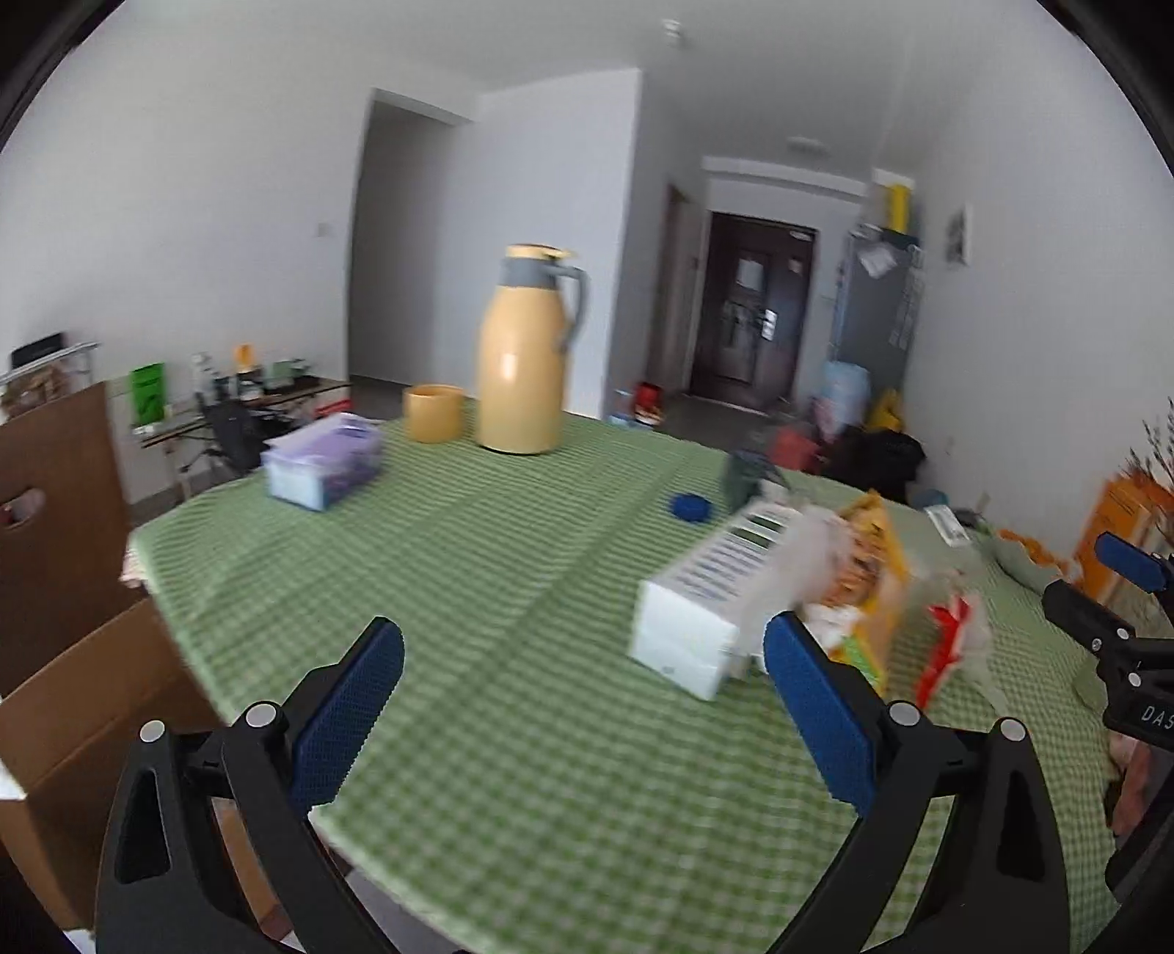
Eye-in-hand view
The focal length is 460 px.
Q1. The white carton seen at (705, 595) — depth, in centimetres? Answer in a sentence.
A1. Seen from the camera, the white carton seen at (705, 595) lies at a depth of 29.9 centimetres.

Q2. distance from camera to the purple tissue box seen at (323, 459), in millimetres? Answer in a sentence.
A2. The purple tissue box seen at (323, 459) lies at roughly 471 millimetres from the camera.

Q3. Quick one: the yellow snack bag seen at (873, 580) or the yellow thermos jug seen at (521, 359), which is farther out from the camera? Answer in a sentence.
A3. Of the two, the yellow thermos jug seen at (521, 359) and the yellow snack bag seen at (873, 580), the farther is the yellow thermos jug.

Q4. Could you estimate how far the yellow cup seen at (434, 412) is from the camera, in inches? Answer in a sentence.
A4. The yellow cup seen at (434, 412) sits 27.1 inches from the camera.

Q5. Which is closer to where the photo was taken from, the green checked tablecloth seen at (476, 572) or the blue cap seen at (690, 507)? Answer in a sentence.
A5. When the green checked tablecloth seen at (476, 572) and the blue cap seen at (690, 507) are compared by distance to the camera, the closer is the green checked tablecloth.

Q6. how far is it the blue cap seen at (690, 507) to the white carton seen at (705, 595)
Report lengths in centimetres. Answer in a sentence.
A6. Measured in 3D, the distance from the blue cap seen at (690, 507) to the white carton seen at (705, 595) is 27.9 centimetres.

